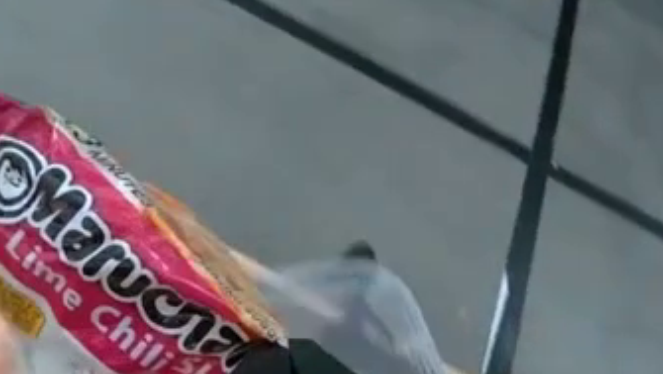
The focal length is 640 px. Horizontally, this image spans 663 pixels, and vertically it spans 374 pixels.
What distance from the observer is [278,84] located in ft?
6.424

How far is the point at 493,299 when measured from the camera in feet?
5.960

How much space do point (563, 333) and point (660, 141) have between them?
1048mm

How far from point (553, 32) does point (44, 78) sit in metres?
1.926

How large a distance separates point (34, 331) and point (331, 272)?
0.876ft

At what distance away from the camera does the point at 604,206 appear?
222.6 centimetres

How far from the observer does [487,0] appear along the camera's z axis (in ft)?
8.696

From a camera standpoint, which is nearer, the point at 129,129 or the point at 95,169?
the point at 95,169

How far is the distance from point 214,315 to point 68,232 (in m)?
0.030

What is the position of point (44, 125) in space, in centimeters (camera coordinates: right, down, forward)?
(-5.3, -1.2, 11.4)

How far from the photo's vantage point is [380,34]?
228.3 cm

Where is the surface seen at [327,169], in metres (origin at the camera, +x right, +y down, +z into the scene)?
(-0.017, -0.047, 1.844)

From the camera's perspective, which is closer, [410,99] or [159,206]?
[159,206]

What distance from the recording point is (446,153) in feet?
6.803

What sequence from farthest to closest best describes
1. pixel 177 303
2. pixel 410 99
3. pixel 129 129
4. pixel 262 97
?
pixel 410 99
pixel 262 97
pixel 129 129
pixel 177 303

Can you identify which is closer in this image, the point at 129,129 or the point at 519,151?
the point at 129,129

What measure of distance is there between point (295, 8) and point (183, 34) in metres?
0.433

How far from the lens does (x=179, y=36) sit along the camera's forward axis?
190.9 centimetres

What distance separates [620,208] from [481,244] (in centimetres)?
60.8

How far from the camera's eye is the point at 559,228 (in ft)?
6.827

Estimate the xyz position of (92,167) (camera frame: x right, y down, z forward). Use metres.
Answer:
(-0.043, -0.004, 0.112)

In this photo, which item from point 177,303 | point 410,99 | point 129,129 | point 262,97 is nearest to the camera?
point 177,303

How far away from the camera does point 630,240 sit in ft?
7.163
